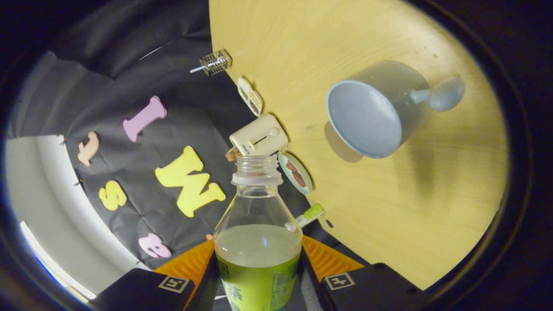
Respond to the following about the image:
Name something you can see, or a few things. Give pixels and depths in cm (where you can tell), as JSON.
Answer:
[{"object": "bottle", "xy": [258, 246], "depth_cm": 8.6}, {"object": "wooden table", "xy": [391, 210], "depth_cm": 25.3}, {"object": "cup", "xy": [372, 115]}]

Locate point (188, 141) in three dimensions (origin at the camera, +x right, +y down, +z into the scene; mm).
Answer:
(-434, -86, 766)

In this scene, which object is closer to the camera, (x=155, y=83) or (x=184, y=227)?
(x=155, y=83)

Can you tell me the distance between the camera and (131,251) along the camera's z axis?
71.2 cm

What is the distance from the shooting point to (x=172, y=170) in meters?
0.773

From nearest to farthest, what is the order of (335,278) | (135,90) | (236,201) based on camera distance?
(335,278) → (236,201) → (135,90)

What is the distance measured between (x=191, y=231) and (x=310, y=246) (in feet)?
3.239

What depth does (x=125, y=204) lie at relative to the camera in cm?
70.9

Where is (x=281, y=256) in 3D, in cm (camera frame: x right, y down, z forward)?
(0.5, 7.1, 8.6)

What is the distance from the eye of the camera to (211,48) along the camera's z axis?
2.318ft

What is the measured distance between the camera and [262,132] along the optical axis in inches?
19.32

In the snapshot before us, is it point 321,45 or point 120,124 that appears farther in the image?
point 120,124

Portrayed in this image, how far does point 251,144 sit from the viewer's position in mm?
493

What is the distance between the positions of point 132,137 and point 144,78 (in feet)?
1.344

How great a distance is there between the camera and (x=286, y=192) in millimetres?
858

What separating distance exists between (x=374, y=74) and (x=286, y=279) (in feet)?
0.787

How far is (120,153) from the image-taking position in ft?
2.271

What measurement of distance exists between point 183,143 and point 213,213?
459mm
